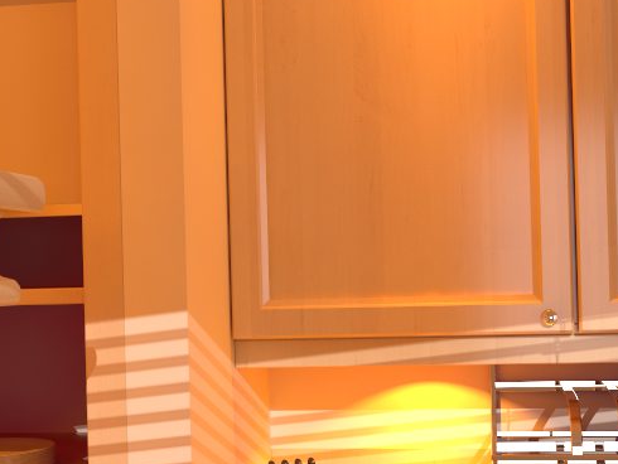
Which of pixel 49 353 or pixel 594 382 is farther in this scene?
pixel 49 353

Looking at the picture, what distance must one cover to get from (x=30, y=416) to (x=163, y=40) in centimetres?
101

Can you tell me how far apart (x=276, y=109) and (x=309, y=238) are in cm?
24

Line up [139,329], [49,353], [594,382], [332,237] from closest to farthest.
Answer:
[139,329]
[332,237]
[594,382]
[49,353]

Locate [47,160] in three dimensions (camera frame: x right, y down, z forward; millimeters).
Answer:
(-424, -115, 1826)

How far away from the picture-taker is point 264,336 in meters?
1.96

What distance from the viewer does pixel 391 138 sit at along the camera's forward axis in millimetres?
1945

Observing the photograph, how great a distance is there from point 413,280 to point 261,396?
1.52ft

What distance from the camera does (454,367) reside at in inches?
88.0

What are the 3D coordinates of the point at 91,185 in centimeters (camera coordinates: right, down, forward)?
(-34, -7, 174)

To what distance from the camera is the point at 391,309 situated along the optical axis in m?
1.93

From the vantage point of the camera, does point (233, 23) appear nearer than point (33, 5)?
No

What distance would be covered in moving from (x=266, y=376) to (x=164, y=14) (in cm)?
84

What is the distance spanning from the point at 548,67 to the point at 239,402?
80 cm

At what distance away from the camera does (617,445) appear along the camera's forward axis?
7.11ft

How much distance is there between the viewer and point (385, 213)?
194 centimetres

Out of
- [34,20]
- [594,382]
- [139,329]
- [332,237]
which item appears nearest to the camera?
[139,329]

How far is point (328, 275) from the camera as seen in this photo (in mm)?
1956

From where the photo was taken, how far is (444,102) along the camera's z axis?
1931 mm

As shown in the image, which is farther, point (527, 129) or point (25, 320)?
point (25, 320)

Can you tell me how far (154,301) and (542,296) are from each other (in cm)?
65

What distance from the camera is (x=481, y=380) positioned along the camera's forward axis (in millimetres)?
2224

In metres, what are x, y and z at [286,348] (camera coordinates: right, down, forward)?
(-0.04, 0.21, 1.99)
